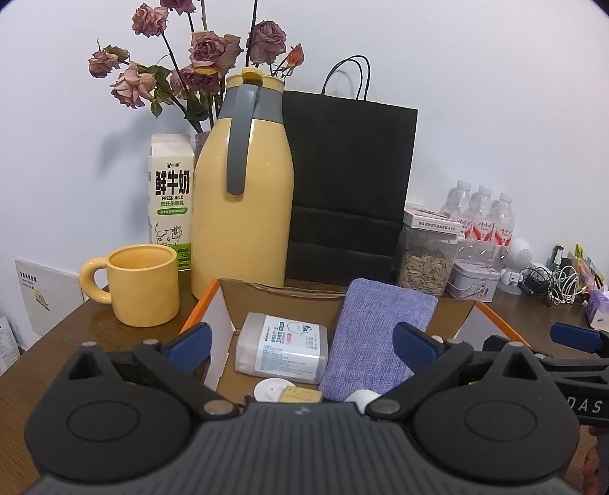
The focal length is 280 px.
Query: Estimate the camera's range to the spot at pixel column 327, row 198. (Unit: metres) Number only.
Result: 0.472
Query: the spot at pixel column 244, row 112 or the spot at pixel column 342, row 224 nearer to camera
Result: spot at pixel column 244, row 112
Query: Compute the depth of the spot at pixel column 321, row 484 in camera coordinates. (Unit: metres) Number only.
Result: 0.037
Query: how far between the spot at pixel column 321, row 484 and the spot at pixel column 304, row 183
(Unit: metres) Number only.
Result: 0.461
Query: What is the true 3D distance from the spot at pixel column 327, row 198 to the spot at pixel column 519, row 134 (metres)? Number only.
Result: 0.534
Query: Tell me the distance from the viewpoint to the spot at pixel column 335, row 190. (Unit: metres) Number only.
Result: 0.467
